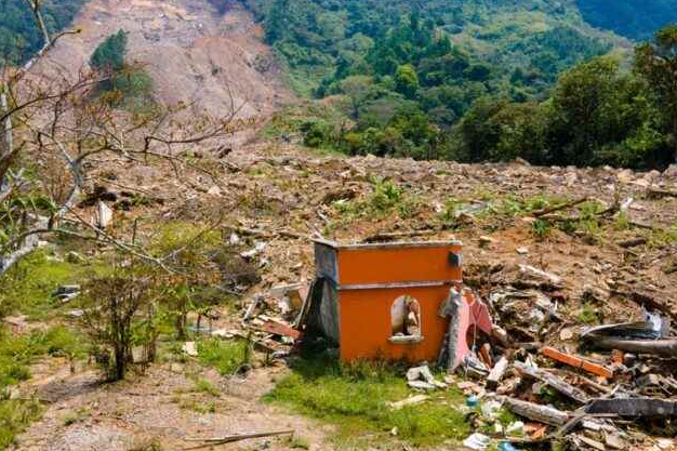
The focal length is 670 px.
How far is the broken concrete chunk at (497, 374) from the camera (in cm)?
789.5
